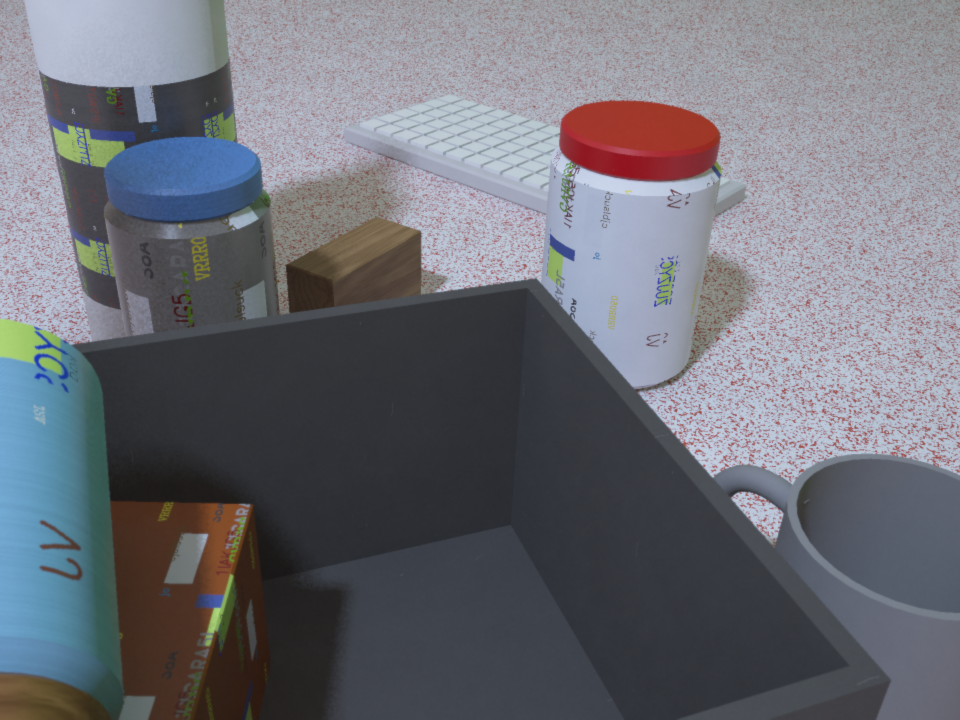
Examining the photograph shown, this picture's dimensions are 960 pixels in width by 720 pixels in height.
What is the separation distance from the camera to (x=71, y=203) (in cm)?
48.6

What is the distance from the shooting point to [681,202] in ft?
1.549

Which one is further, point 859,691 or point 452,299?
point 452,299

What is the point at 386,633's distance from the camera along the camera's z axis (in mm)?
379

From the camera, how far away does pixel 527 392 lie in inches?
15.31

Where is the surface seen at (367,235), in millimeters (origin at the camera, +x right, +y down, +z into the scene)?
(-64, -71, 567)

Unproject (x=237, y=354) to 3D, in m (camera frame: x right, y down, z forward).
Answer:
(-0.083, -0.002, 0.343)

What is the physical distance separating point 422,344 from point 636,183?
158 mm

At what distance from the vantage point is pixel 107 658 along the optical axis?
0.708ft

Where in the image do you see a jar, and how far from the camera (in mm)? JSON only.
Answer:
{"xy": [632, 230], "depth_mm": 476}

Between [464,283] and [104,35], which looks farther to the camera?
[464,283]

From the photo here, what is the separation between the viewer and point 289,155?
31.59 inches

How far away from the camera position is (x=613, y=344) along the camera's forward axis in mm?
511

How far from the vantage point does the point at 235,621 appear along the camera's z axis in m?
0.301

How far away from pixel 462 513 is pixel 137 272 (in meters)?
0.173

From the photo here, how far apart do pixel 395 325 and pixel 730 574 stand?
15.2 centimetres

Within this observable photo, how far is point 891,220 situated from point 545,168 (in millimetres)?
259
